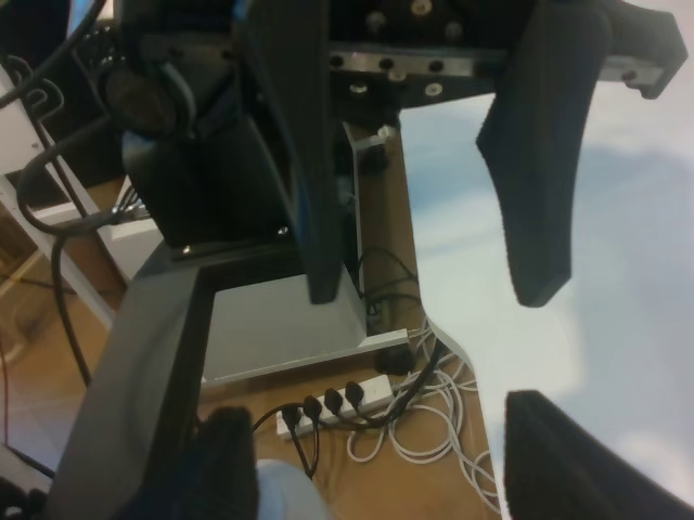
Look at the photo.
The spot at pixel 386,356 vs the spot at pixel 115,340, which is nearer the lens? spot at pixel 115,340
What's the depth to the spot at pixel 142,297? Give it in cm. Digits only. 42.0
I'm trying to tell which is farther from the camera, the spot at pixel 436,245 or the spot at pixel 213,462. spot at pixel 436,245
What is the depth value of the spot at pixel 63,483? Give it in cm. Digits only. 34.0
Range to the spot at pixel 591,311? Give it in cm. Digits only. 37.5
